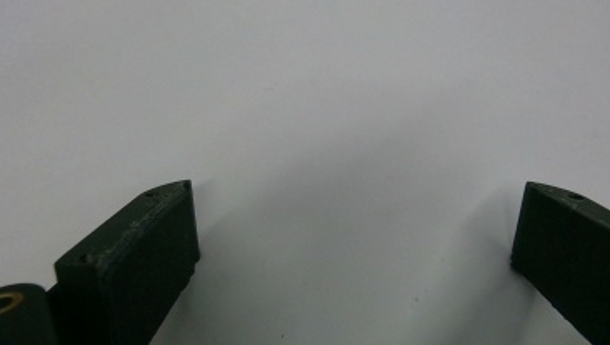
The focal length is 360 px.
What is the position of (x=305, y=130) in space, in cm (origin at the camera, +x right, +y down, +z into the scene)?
(0.0, -1.4, 12.2)

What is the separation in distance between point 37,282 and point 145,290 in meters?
0.057

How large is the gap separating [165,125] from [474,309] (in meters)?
0.111

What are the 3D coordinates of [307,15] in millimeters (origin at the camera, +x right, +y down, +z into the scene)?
(1, -64, 149)

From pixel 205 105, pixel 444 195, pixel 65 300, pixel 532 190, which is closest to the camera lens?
pixel 65 300

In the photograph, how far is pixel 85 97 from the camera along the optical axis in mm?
134

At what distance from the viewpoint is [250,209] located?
0.361 feet

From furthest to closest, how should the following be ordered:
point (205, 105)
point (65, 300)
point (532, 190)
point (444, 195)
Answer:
point (205, 105) → point (444, 195) → point (532, 190) → point (65, 300)

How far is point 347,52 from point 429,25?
3.7 cm

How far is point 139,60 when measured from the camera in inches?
5.56

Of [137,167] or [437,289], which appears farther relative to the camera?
[137,167]

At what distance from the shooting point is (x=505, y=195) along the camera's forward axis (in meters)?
0.107

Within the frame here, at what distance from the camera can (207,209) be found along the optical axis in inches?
4.35

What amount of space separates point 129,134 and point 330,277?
8.3 cm

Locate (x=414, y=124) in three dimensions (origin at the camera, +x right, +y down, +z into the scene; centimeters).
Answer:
(3.7, -1.6, 12.1)

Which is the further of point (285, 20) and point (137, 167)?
point (285, 20)

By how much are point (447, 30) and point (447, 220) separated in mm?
81

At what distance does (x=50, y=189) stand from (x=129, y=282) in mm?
76

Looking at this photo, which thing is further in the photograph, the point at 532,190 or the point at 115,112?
the point at 115,112

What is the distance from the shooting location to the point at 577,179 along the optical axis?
0.109 m

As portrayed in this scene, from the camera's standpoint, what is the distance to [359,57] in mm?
137

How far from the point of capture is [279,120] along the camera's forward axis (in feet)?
0.409

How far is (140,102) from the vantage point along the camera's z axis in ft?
0.432
